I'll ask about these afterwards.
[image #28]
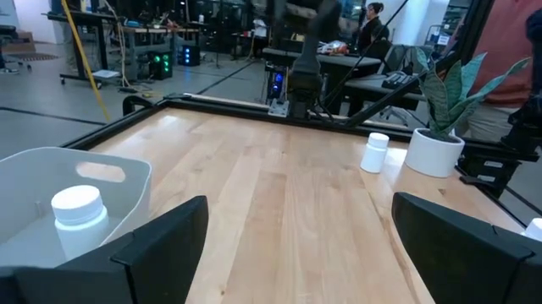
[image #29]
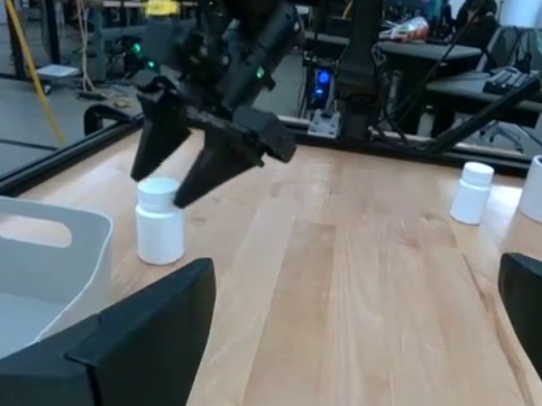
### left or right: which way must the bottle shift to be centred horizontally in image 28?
left

